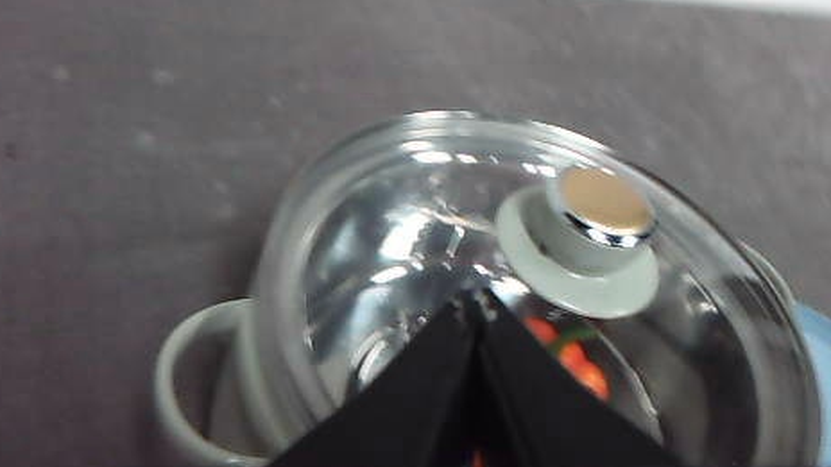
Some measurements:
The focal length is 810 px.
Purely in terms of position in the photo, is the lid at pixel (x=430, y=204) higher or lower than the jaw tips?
The lid at pixel (x=430, y=204) is higher in the photo.

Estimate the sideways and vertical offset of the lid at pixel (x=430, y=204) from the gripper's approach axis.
Go 2.1 cm left and 9.1 cm down.

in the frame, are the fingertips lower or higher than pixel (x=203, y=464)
In the frame, the fingertips appear higher than pixel (x=203, y=464).

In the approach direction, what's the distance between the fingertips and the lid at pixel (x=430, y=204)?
The lid at pixel (x=430, y=204): 24.7 cm.

